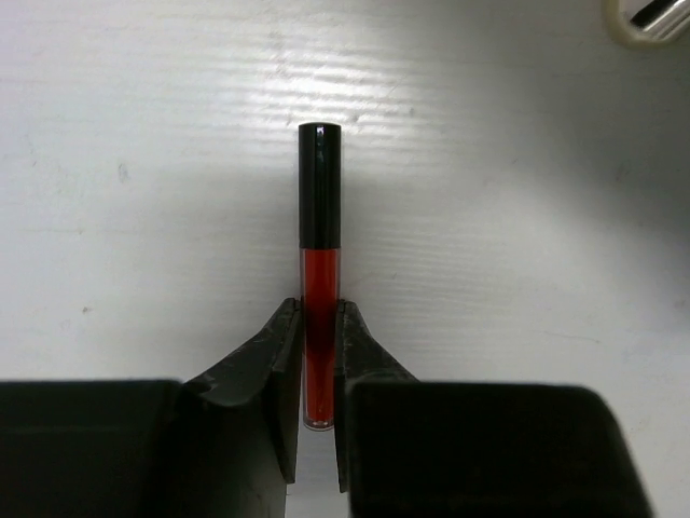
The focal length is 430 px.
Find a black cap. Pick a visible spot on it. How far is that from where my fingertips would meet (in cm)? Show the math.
Where the fingertips would meet: at (321, 310), depth ≈ 14.9 cm
Black cap: at (319, 137), depth ≈ 12.4 cm
Ahead = object depth − fingertip depth = 12.4 − 14.9 = -2.5 cm
Right of the fingertips ≈ 0.0 cm
Down from the fingertips ≈ -5.4 cm
Total distance = √(ahead² + right² + down²) = √((-2.5)² + 0.0² + (-5.4)²) = 6.0 cm
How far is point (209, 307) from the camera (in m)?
0.152
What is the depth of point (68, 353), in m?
0.156
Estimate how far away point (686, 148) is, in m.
0.139
